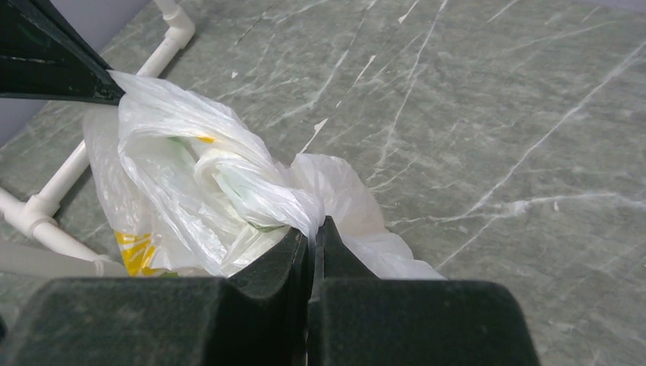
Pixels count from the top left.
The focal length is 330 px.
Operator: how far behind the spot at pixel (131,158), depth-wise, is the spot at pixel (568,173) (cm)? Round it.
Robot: 12 cm.
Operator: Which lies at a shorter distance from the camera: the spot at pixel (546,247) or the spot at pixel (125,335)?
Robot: The spot at pixel (125,335).
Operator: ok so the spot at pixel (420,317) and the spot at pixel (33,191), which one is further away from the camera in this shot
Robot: The spot at pixel (33,191).
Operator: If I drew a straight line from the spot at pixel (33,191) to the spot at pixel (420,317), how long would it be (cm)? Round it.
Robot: 66 cm.
